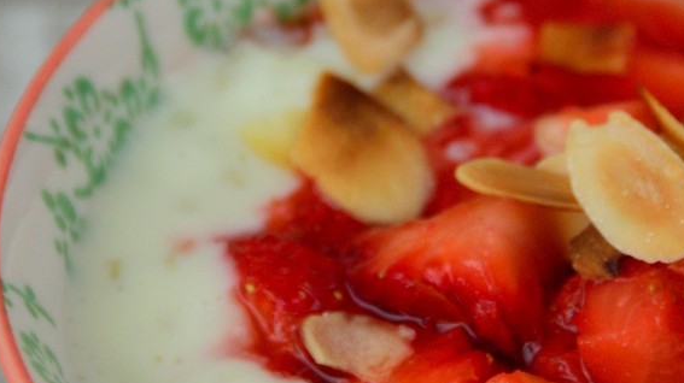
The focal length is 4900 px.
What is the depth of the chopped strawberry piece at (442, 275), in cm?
57.1
